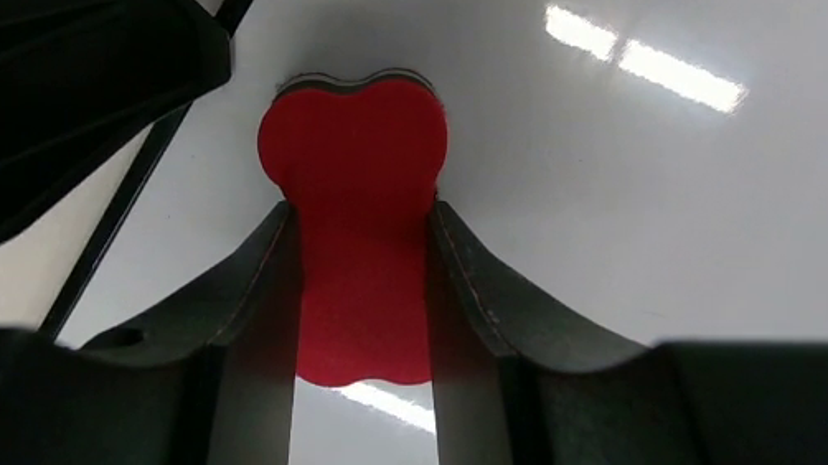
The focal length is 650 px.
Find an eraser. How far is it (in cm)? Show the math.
Location: (352, 183)
Opposite edges: (350, 84), (358, 381)
Size in the image = sqrt((358 - 350)^2 + (381 - 84)^2) = 297 px
Actual size ≈ 6.8 cm
Distance = focal length * actual size / size in the image = 650 * 6.8 / 297 = 14.9 cm
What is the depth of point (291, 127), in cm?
13.3
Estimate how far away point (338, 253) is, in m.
0.110
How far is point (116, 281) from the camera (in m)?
0.171
